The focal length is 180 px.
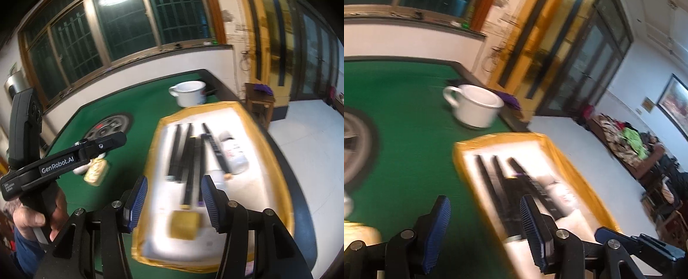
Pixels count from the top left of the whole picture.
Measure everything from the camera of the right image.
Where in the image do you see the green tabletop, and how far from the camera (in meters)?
[405,112], 0.298 meters

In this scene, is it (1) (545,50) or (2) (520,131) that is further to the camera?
(1) (545,50)

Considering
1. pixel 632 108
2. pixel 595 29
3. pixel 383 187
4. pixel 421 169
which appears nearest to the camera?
pixel 383 187

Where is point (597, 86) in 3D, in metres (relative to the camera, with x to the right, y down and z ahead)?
(1.789, -1.151, 3.521)

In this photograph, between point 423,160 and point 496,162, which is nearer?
point 423,160

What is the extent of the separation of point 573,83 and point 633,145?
1739mm

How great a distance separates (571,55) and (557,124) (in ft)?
3.761

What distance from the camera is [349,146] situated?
17.7cm

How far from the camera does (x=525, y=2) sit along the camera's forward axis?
126.2cm

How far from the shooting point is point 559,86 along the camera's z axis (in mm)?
2665

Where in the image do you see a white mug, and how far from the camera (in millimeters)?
(474, 105), 314 millimeters

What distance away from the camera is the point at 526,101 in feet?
5.482

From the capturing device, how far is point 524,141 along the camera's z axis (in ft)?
1.088

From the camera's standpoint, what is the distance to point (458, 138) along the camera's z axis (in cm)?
31.1

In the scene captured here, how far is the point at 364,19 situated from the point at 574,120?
12.182ft

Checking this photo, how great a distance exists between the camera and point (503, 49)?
1.509 metres

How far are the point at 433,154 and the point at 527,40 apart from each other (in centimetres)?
144.8

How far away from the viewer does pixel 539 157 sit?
349 mm

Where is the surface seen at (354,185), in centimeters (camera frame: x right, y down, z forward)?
(-18.9, 5.3, 14.6)
